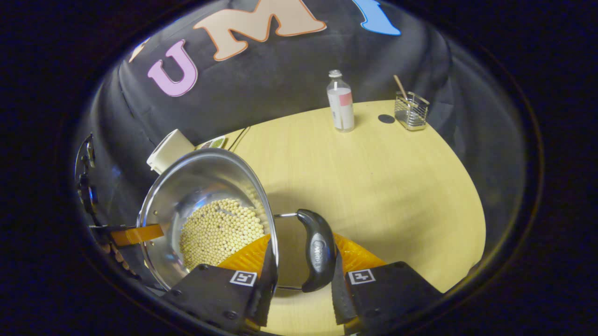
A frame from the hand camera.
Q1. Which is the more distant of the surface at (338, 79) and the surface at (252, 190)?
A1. surface at (338, 79)

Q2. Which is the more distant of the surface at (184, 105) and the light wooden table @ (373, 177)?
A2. surface at (184, 105)

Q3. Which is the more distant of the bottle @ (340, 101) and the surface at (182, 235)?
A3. bottle @ (340, 101)

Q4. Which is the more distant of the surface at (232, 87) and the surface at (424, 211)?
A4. surface at (232, 87)

